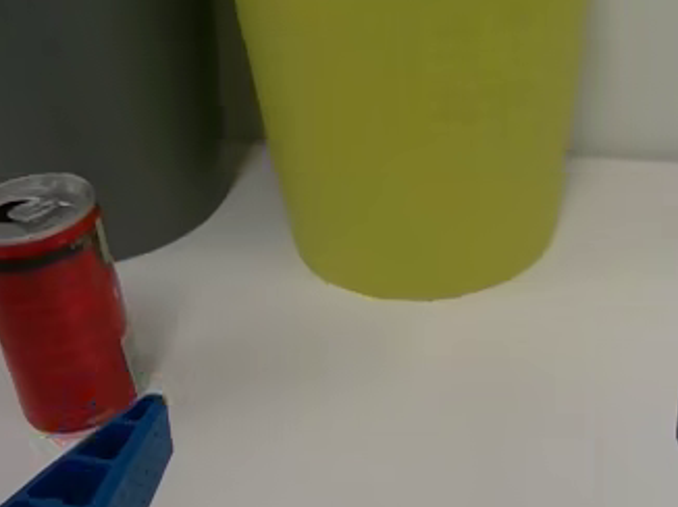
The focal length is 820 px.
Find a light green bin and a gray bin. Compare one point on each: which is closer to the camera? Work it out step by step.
Light green bin: at (419, 48), depth ≈ 35.2 cm
Gray bin: at (59, 28), depth ≈ 39.2 cm
Comparison: 35.2 < 39.2
Answer: light green bin
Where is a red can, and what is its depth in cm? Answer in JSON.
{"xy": [50, 300], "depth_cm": 31.8}
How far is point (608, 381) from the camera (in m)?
0.375
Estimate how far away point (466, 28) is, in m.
0.350
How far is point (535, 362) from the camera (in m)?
0.388
